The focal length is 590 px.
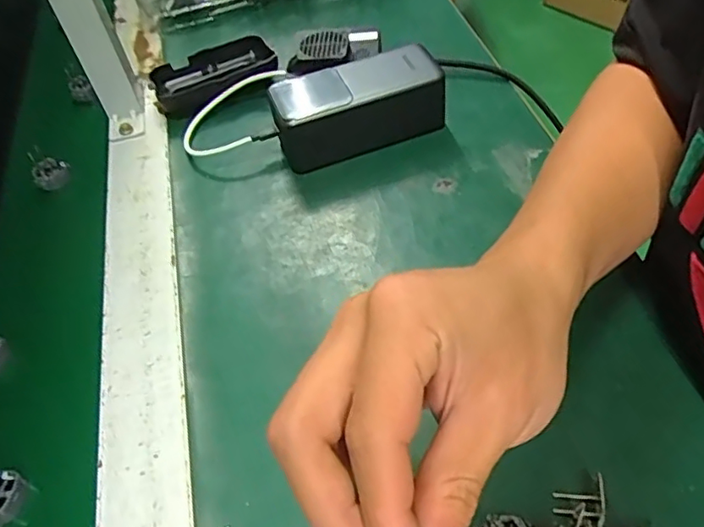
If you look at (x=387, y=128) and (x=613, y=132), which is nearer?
(x=613, y=132)

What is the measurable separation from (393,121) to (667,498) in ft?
1.00

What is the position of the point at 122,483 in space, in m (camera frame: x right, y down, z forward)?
(-0.123, 0.117, 0.320)

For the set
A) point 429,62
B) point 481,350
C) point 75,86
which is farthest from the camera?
point 75,86

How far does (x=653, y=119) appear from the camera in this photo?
31.0cm

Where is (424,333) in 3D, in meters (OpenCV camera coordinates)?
(0.022, 0.021, 0.175)

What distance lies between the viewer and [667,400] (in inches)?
12.55

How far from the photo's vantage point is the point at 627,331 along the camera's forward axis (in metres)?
0.34

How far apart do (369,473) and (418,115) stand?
1.124 ft

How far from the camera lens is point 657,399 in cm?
31.9

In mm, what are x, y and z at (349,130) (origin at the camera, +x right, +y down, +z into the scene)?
(-2, -100, 440)

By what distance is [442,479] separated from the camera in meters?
0.17

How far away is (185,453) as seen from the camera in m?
0.33

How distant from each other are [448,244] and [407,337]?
0.23 m

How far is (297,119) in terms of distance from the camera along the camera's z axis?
0.42m

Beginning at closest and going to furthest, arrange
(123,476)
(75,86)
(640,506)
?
(640,506)
(123,476)
(75,86)

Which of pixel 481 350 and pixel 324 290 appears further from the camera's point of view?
pixel 324 290

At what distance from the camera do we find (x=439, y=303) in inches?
7.12

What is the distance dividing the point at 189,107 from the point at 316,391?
38.6 centimetres

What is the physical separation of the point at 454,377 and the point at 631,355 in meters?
0.20

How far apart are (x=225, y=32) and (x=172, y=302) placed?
356 mm

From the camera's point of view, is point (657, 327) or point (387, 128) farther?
point (387, 128)

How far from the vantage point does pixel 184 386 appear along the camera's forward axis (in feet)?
1.16
